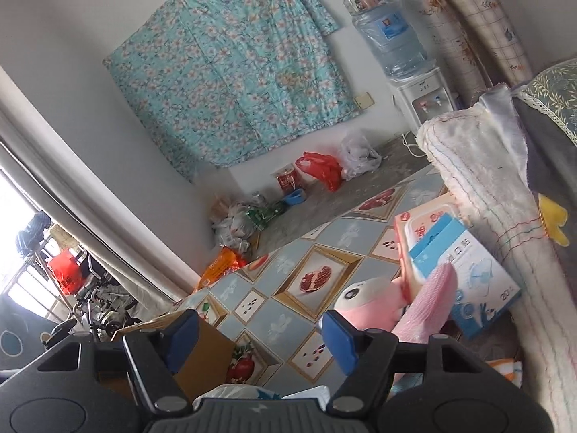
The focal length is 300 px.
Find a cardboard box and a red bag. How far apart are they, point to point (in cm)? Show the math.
Cardboard box: pixel (205, 368), depth ~ 48.3 cm
Red bag: pixel (323, 168), depth ~ 172.8 cm
Gap in the image plane ~ 82.7 cm
Depth gap = 172.8 - 48.3 = 124.5 cm
Distance = sqrt(gap in the image plane**2 + depth gap**2) = sqrt(82.7**2 + 124.5**2) = 149.5 cm
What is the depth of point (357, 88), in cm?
154.0
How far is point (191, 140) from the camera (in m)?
1.955
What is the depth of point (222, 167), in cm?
204.6
